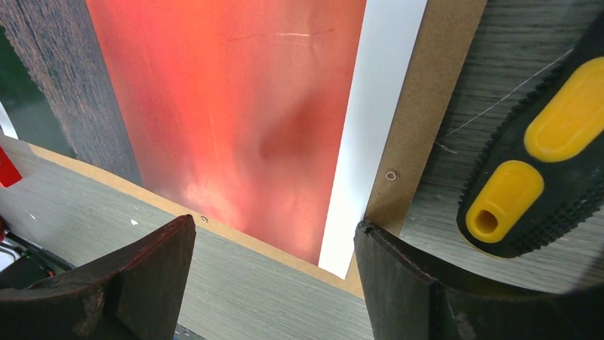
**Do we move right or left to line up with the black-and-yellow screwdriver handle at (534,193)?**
right

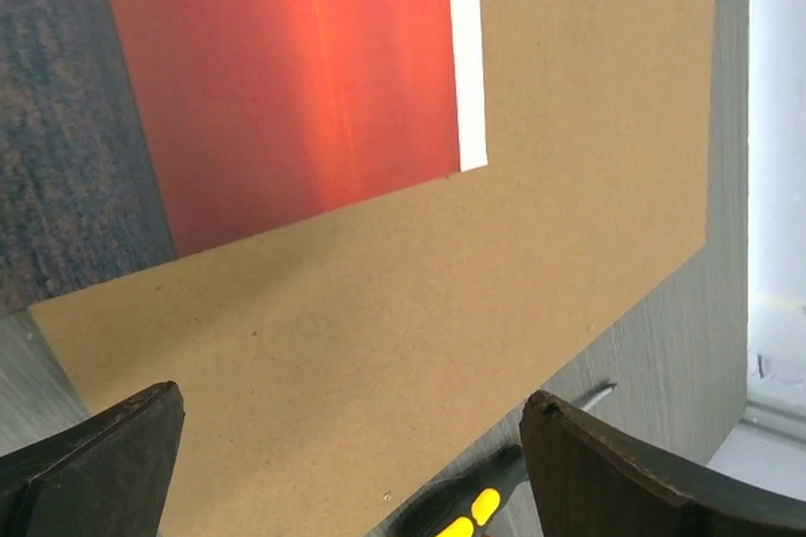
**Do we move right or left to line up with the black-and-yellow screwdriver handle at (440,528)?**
right

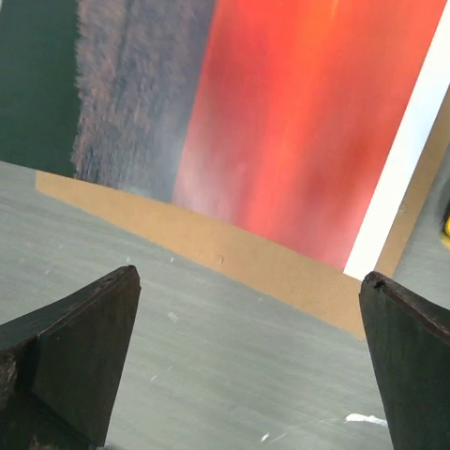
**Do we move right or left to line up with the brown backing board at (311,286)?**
right

